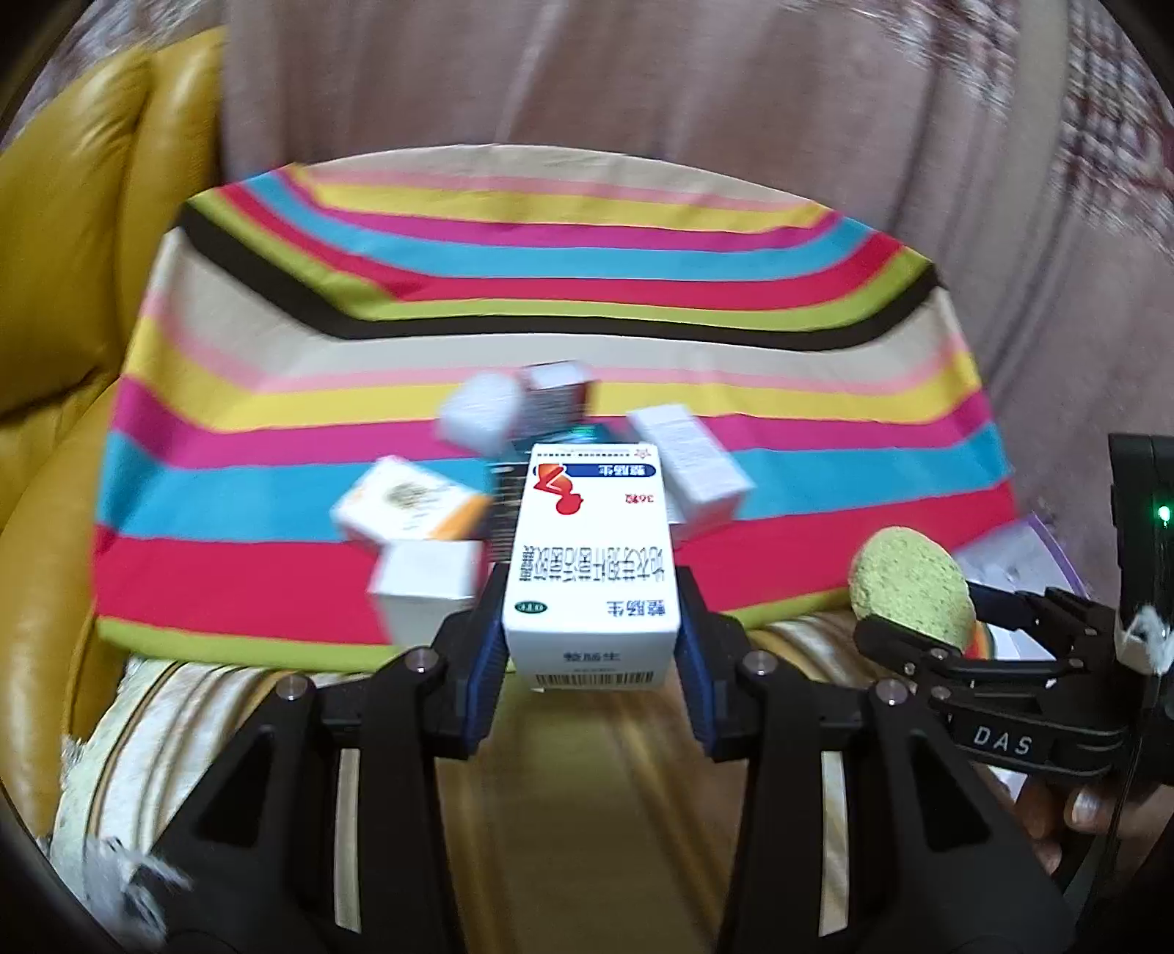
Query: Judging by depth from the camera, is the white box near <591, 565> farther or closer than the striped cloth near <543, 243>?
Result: closer
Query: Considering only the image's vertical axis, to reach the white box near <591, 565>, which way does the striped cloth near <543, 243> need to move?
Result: down
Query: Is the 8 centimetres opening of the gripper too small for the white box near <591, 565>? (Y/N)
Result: N.
